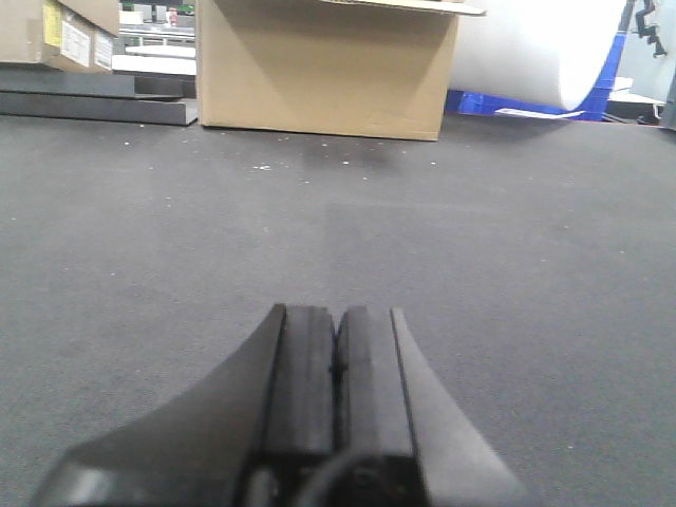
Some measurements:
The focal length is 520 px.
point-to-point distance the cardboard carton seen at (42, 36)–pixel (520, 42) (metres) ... 0.869
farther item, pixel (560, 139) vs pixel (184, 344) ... pixel (560, 139)
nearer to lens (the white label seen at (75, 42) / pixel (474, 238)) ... pixel (474, 238)
